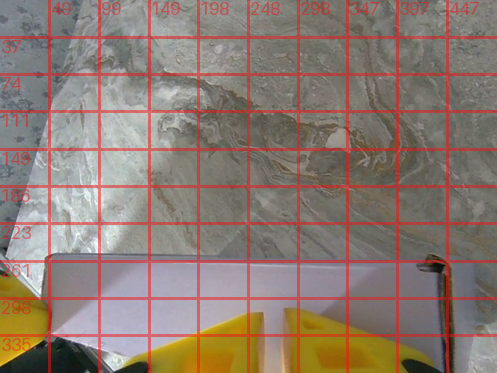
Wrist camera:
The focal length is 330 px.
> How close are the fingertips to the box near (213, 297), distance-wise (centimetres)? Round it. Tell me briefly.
Looks like 3 cm.
